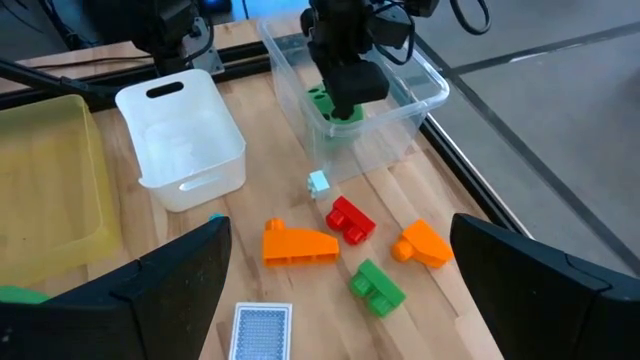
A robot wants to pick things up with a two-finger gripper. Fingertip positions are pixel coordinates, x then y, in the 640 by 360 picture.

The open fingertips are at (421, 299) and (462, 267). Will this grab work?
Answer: No

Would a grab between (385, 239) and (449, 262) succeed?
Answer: Yes

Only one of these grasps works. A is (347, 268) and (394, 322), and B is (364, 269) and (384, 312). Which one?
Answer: A

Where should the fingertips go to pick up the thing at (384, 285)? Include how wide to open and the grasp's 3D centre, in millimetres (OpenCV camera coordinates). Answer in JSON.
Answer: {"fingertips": [[357, 258], [392, 325]], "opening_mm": 89, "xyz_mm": [70, 140, 406]}

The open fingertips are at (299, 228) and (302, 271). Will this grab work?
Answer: Yes

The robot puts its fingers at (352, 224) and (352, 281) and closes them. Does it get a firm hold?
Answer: No

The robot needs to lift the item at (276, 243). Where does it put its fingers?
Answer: [[297, 222], [303, 277]]

